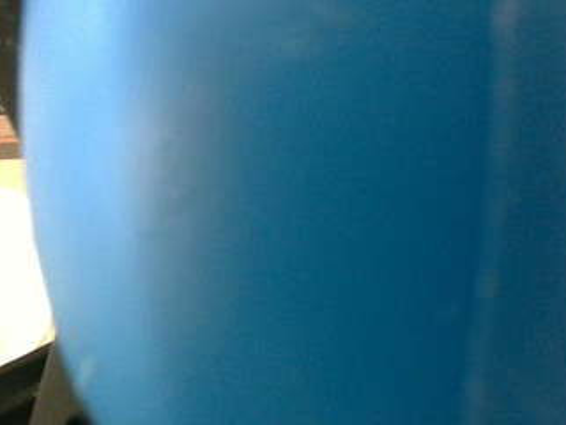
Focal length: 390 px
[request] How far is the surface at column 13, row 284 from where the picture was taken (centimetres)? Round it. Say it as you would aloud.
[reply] thirty-two centimetres
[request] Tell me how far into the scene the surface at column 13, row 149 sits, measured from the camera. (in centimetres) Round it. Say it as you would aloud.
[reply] one hundred thirty centimetres
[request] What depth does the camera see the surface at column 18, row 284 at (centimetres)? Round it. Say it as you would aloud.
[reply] thirty-two centimetres
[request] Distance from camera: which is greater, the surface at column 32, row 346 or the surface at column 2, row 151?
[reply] the surface at column 2, row 151
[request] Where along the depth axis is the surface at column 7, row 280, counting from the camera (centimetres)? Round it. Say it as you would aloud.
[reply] thirty-two centimetres
